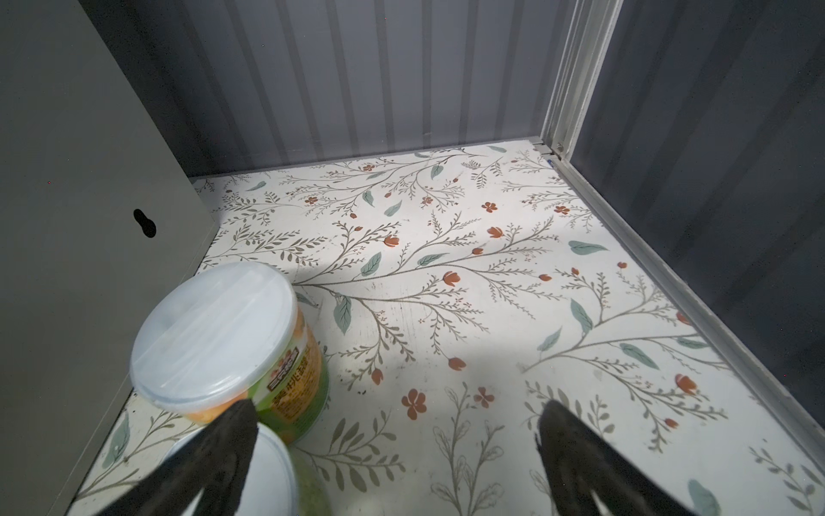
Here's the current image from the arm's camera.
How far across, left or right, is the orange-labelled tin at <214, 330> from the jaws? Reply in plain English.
Relative to the jaws, the side-to-side position of the orange-labelled tin at <214, 330> is 87 mm to the left.
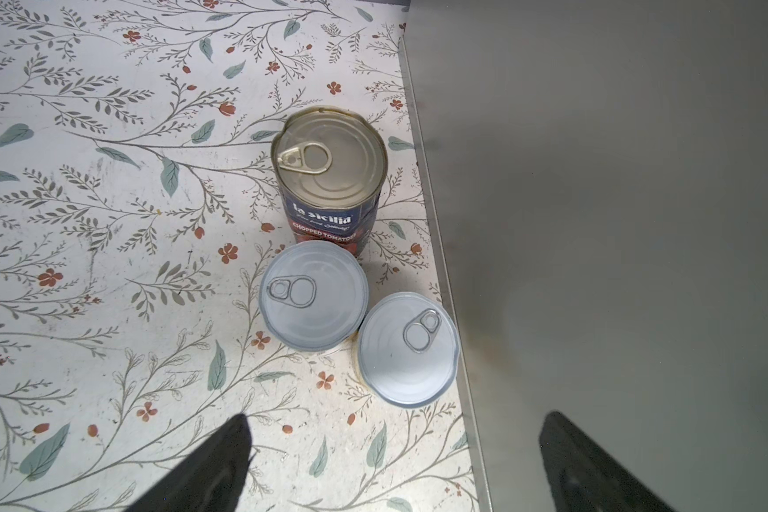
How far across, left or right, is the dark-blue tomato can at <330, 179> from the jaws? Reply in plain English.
Relative to the jaws, the side-to-side position of the dark-blue tomato can at <330, 179> is 40 mm to the left.
